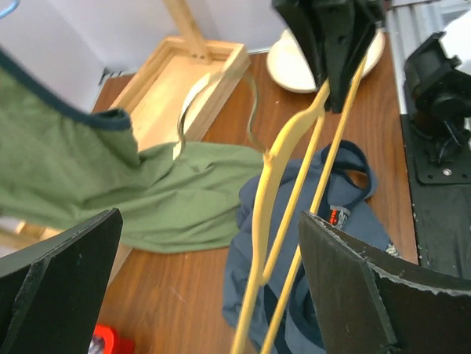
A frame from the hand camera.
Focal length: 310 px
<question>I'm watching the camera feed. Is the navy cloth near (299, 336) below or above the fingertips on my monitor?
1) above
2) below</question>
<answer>2)</answer>
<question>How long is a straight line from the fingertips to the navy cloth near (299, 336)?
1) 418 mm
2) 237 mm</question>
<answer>2)</answer>
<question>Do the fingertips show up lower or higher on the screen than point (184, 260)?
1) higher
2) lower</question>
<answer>1)</answer>
